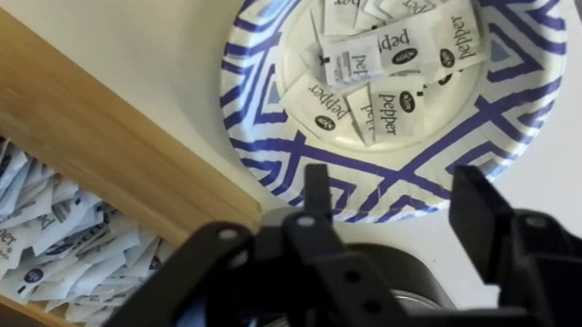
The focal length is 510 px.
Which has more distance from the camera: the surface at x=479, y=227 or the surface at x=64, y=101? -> the surface at x=64, y=101
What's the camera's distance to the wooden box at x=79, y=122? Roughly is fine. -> approximately 20 centimetres
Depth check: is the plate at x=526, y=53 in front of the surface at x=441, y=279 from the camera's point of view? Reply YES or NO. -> YES
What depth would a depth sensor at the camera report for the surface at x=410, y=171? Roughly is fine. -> approximately 26 centimetres
